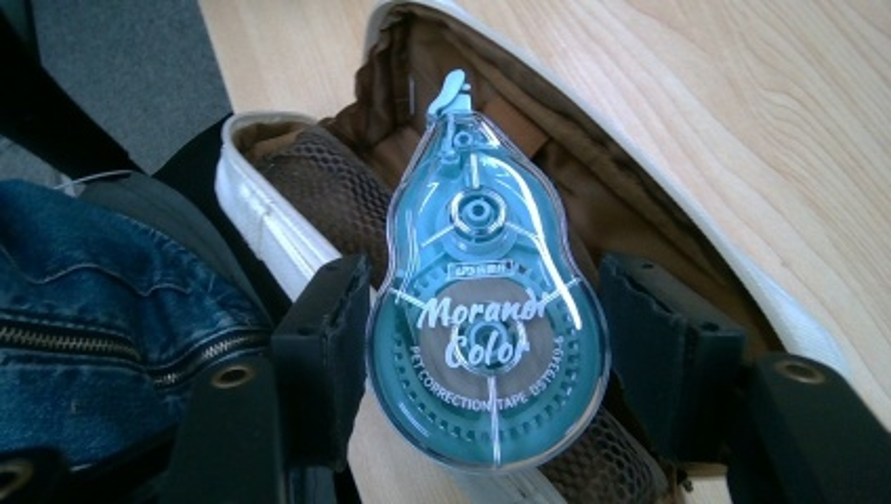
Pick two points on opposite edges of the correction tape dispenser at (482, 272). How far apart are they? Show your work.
True span ≈ 4.3 cm
Opposite edges: (373, 313), (566, 241)
Span in the image = √((566 - 373)² + (313 - 241)²) = 206 px
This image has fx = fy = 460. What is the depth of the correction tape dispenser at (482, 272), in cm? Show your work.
Depth = focal length · true span / span in the image = 460 · 4.3 / 206 = 9.6 cm
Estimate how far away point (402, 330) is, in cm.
9.3
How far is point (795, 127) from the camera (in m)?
0.238
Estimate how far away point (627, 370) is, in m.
0.088
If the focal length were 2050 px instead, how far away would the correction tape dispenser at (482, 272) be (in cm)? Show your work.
Depth = focal length · true span / span in the image = 2050 · 4.3 / 206 = 42.8 cm
